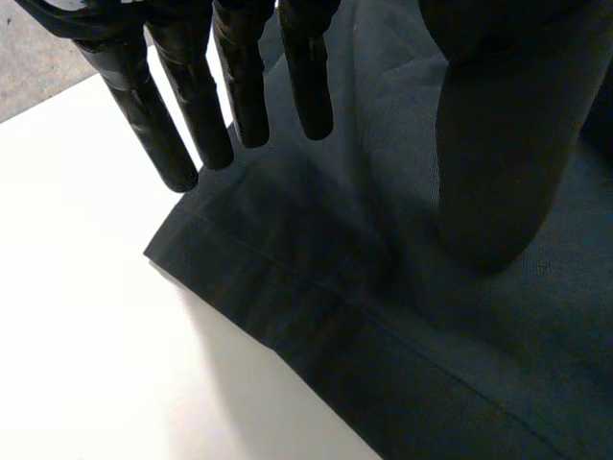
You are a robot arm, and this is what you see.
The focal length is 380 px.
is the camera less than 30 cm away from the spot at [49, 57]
No

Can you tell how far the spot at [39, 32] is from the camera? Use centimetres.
I'd estimate 52.5 cm.

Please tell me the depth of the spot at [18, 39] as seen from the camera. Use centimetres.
The spot at [18, 39] sits about 51.7 cm away.

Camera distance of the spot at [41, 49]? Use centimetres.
It's 53.4 cm away.

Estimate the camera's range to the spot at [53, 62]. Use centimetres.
I'd say 54.8 cm.

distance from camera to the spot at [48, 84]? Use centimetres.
The depth is 55.7 cm.

